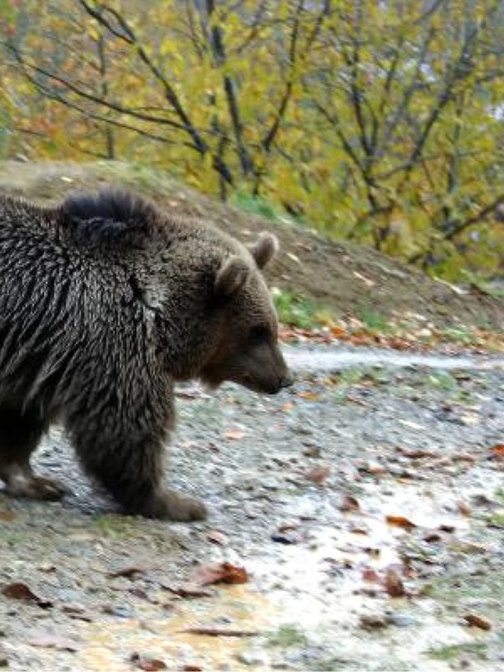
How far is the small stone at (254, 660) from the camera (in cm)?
582.0
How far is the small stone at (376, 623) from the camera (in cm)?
632.0
